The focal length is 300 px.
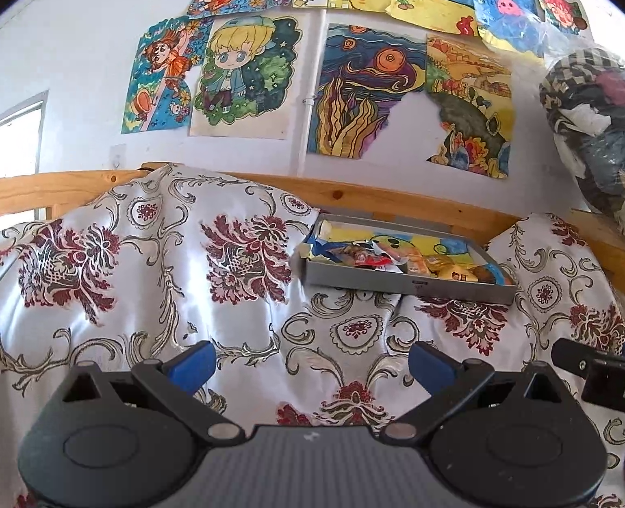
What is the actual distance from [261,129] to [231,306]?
19.99 inches

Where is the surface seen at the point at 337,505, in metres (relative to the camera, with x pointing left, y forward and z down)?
(-0.004, 0.037, 0.041)

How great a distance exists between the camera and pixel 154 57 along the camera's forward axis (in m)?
0.66

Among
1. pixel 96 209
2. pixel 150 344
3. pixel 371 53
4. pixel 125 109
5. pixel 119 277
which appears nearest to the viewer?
pixel 150 344

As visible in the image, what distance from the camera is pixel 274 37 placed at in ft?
2.10

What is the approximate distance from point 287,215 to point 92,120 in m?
0.79

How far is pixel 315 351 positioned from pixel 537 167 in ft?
2.62

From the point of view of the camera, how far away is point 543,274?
1.423 ft

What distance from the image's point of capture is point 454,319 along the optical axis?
15.18 inches

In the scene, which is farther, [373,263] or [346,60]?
[346,60]

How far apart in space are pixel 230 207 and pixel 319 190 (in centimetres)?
24.1

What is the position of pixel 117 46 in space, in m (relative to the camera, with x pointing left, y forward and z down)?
(0.638, 0.656, -0.697)

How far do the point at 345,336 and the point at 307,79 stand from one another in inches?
24.43

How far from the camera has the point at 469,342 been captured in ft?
1.18

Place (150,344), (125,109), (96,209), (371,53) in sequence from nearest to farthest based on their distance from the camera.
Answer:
(150,344), (96,209), (371,53), (125,109)

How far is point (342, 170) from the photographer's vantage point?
2.326 ft

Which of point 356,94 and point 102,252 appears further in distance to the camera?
point 356,94

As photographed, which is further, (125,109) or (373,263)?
(125,109)

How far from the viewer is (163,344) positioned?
0.833ft

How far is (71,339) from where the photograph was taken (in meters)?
0.19

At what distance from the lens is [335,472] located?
0.149 feet

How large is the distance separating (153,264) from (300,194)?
383 millimetres

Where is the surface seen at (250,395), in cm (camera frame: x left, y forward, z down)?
(5.9, 25.9, 13.3)
